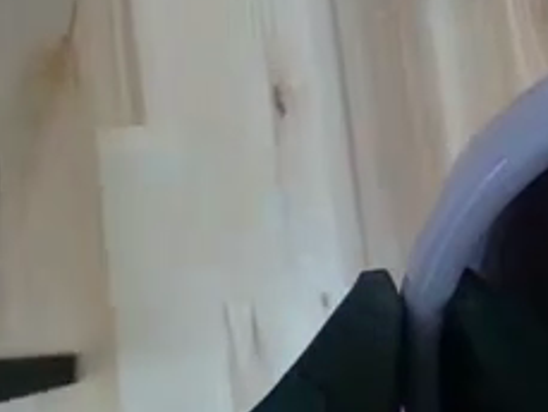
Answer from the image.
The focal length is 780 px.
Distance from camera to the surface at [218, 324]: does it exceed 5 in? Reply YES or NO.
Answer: YES.
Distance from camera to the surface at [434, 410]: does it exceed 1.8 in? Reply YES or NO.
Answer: YES.
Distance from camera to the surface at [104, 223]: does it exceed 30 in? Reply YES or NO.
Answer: NO.
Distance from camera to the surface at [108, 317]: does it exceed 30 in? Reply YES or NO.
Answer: NO.
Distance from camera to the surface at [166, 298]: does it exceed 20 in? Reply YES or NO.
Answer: NO.
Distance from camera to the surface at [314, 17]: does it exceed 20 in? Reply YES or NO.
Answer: NO.
